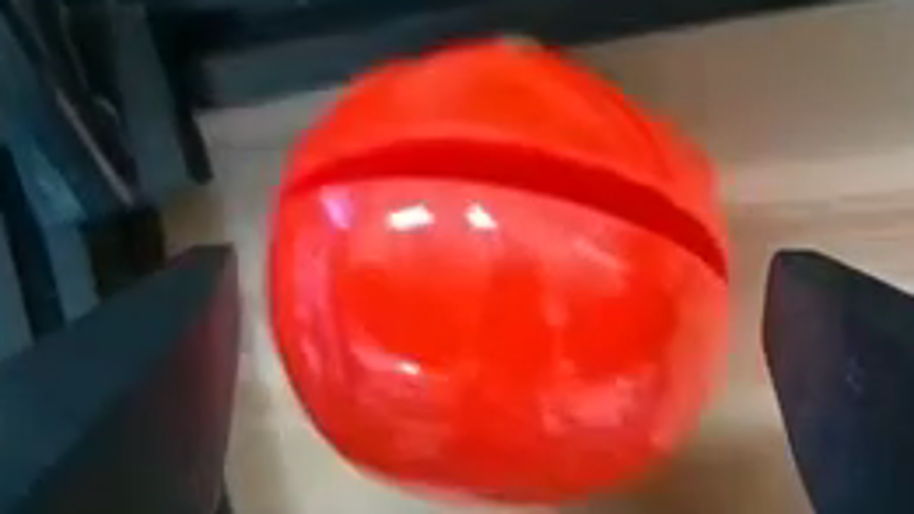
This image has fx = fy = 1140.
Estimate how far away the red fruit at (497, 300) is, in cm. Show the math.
Real size ≈ 5.1 cm
Edges: (497, 40), (497, 501)
Size in pixels = 501 − 40 = 461 px
Distance = focal length × real size / size in pixels = 1140 × 5.1 / 461 = 12.6 cm
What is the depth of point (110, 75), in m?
0.15
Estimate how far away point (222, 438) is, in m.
0.10
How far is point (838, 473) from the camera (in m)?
0.09
